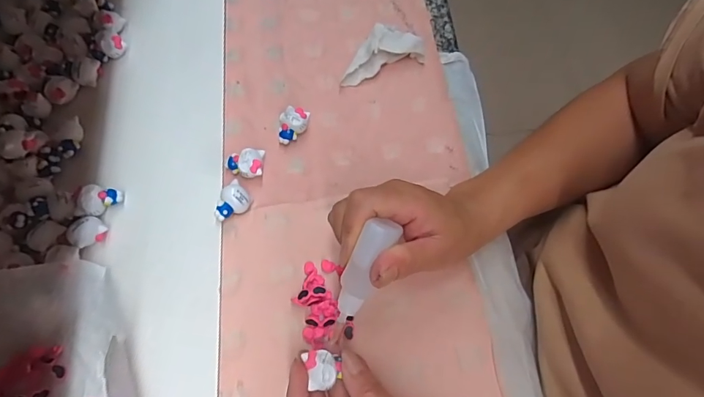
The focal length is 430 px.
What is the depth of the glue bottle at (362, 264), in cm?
27.5
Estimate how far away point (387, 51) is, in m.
0.418
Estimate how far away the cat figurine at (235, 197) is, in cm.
36.9
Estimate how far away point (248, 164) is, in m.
0.376
